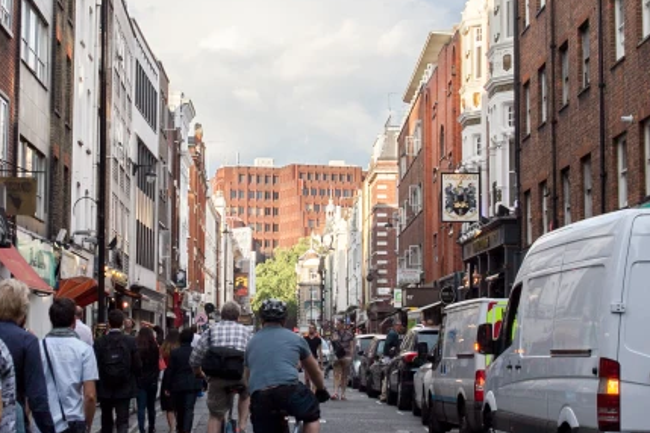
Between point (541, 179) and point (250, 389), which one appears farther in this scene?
point (541, 179)

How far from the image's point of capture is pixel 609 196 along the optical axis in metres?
30.5

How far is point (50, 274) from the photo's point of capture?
3514cm

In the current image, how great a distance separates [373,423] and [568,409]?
13039mm

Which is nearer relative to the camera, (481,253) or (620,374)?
(620,374)

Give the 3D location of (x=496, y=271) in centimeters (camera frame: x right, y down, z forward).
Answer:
(548, 177, 4413)

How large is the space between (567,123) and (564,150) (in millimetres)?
737

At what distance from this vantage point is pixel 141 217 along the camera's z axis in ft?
196

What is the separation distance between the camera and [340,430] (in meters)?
22.8

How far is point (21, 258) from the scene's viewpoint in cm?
2915

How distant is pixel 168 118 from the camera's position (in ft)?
252

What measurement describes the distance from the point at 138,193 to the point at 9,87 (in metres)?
28.4

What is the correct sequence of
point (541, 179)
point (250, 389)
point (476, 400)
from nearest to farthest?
point (250, 389), point (476, 400), point (541, 179)

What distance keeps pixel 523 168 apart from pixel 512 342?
26304 mm

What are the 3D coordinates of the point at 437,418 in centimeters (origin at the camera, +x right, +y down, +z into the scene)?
(168, 303, 2065)

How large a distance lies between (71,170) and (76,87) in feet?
8.74

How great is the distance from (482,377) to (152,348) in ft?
17.9

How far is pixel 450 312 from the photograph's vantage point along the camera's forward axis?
2090 cm

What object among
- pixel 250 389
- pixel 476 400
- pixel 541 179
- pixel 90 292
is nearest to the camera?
pixel 250 389

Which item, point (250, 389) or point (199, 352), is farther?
point (199, 352)

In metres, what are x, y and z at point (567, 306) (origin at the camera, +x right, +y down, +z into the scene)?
(2.20, 0.82, 12.51)

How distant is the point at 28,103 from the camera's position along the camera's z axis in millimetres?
32600

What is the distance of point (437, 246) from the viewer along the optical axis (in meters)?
62.0
